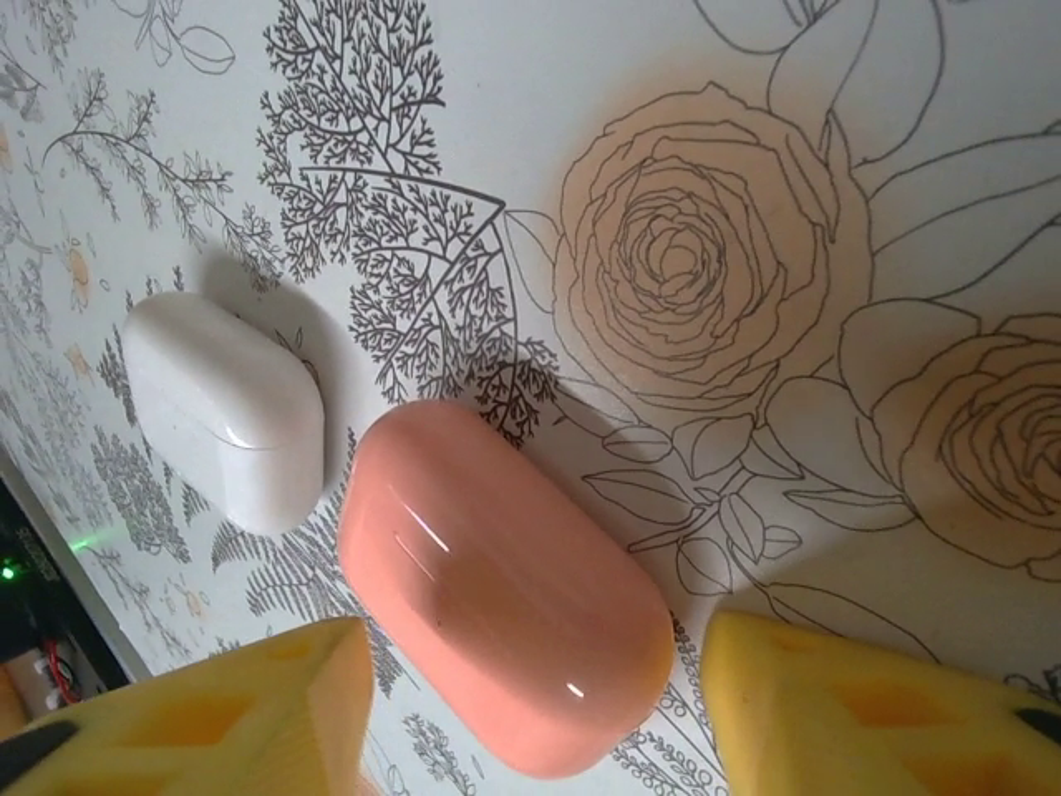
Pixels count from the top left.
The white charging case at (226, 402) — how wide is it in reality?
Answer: 58 millimetres
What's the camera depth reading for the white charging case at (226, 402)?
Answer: 123 millimetres
